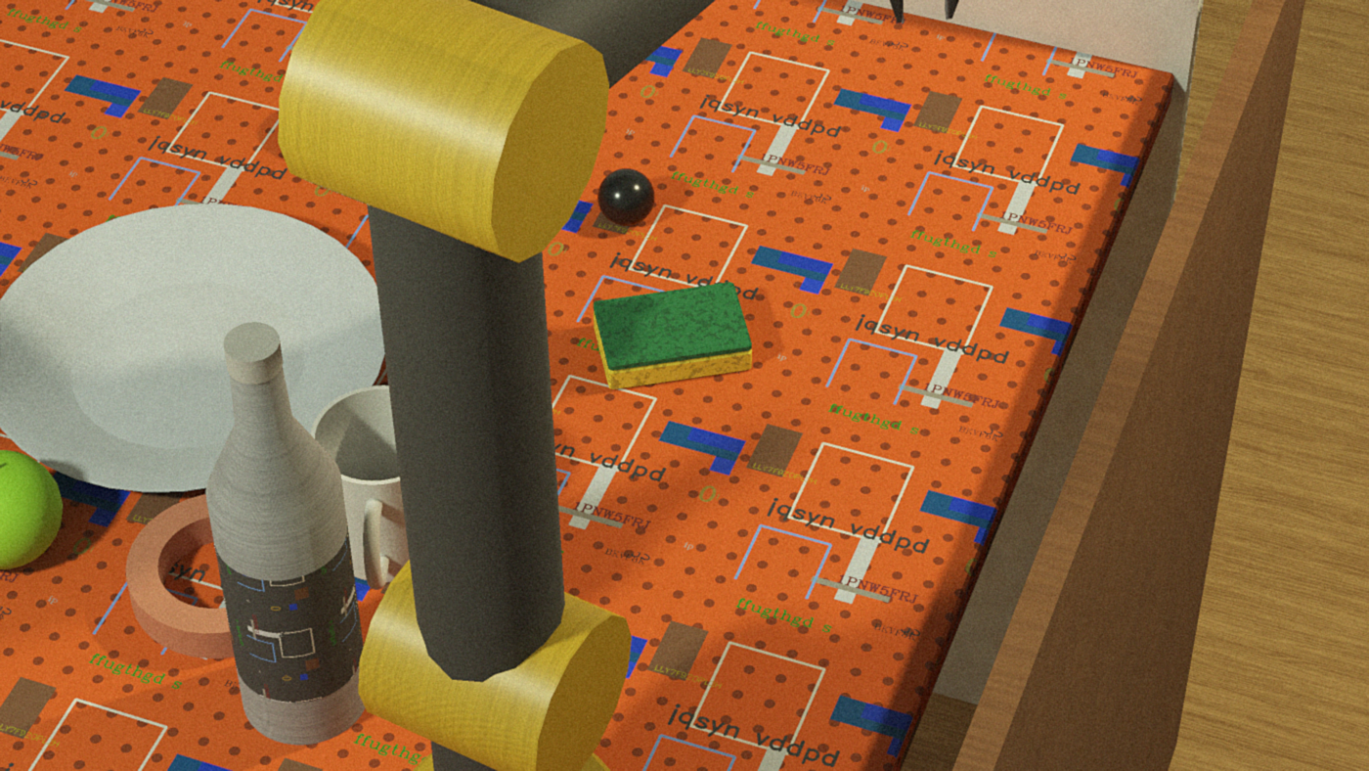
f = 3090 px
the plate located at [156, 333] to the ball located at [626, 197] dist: 0.33 m
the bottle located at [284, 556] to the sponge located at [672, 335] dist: 0.41 m
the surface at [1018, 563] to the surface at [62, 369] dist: 0.97 m
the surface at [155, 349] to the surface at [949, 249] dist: 0.54 m
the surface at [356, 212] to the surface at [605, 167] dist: 0.18 m
